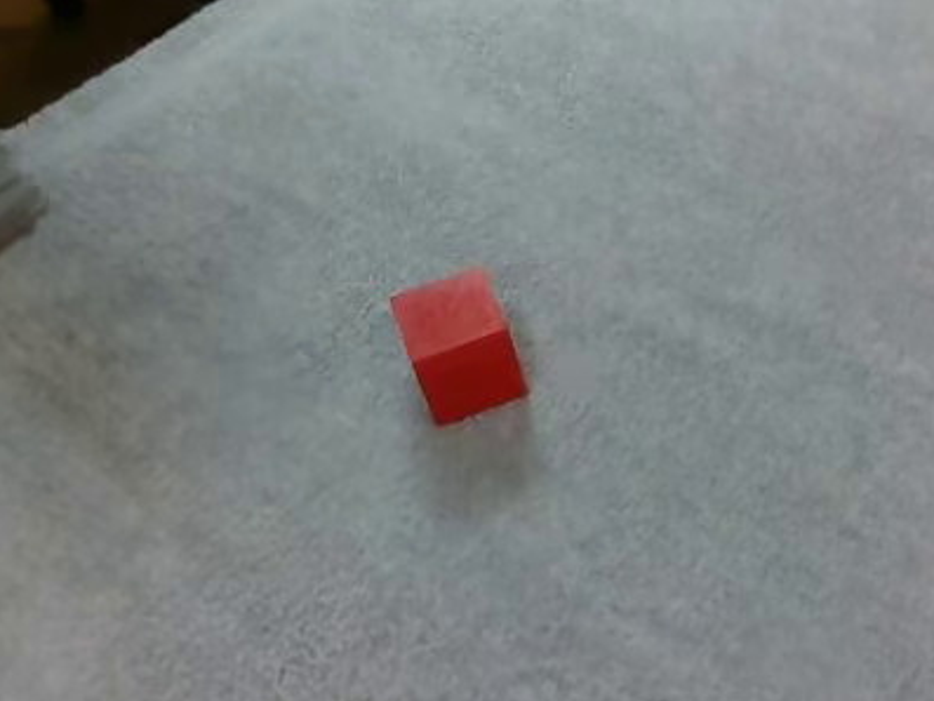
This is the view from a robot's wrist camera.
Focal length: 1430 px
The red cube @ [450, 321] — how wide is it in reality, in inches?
About 1.5 inches

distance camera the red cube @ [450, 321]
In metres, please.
About 0.546 metres

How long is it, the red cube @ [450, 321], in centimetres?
About 5.3 centimetres

